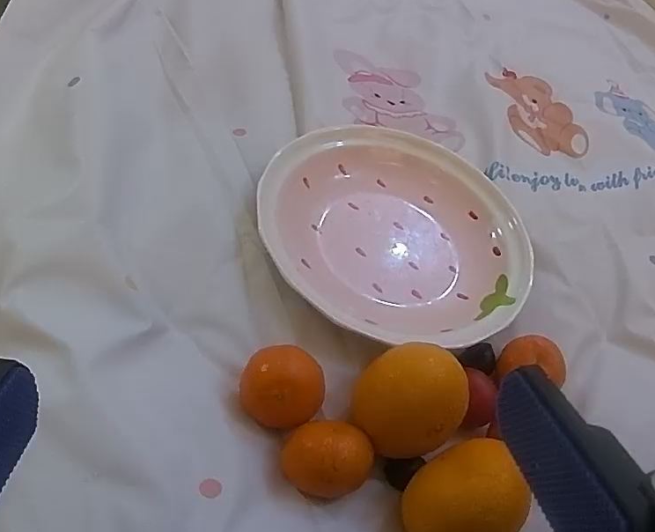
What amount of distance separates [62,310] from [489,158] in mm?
360

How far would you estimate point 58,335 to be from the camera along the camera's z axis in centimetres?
24.9

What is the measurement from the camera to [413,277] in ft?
1.214

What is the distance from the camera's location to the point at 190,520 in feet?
0.704

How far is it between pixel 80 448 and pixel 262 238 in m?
0.163

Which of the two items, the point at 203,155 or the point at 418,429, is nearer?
the point at 418,429

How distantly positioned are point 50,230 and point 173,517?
17.9 cm

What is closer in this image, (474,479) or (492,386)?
(474,479)

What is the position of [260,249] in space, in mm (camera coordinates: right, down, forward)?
(-42, -10, 340)

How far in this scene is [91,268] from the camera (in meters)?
0.282

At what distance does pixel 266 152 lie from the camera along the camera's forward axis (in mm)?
401

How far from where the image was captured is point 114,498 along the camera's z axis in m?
0.209

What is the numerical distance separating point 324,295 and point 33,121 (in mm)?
244

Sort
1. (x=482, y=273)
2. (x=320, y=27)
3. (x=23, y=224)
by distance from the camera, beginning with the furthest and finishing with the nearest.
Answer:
(x=320, y=27) → (x=482, y=273) → (x=23, y=224)

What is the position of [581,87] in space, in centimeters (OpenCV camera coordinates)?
(31.3, -20.5, 58.0)

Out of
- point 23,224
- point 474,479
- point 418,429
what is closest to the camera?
point 474,479

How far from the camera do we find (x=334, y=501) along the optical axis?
0.820 feet

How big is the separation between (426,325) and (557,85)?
1.291 ft

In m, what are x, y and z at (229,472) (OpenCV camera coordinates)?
(-0.044, 0.098, 0.240)

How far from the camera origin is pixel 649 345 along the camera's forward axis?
1.158ft

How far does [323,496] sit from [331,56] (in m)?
0.416

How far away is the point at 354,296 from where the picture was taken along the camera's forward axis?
34.5 cm

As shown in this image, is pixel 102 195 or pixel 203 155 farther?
pixel 203 155
